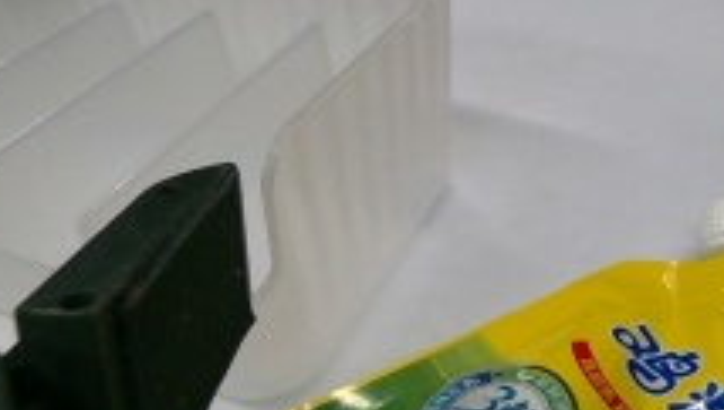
Compare the depth of the spot at pixel (49,387) and the spot at pixel (539,62). Which is farther? Answer in a sentence. Answer: The spot at pixel (539,62) is the more distant one.
How much distance separates the camera from the spot at pixel (488,296)? Answer in a sentence. Answer: The depth is 242 millimeters.
Find the depth of the spot at pixel (373,184). Tell me briefly. Answer: Maybe 223 millimeters.
how far away is the spot at pixel (495,360) from the camera in this shot
Tell me briefly. Answer: 198 millimeters or so.
From the camera, how far is the spot at pixel (556,333)? Answer in a sentence. Answer: The camera is 202 millimeters from the spot at pixel (556,333).
how far away is the spot at pixel (532,157) from the camera in this shot
Tell me briefly. Answer: About 296 millimeters.
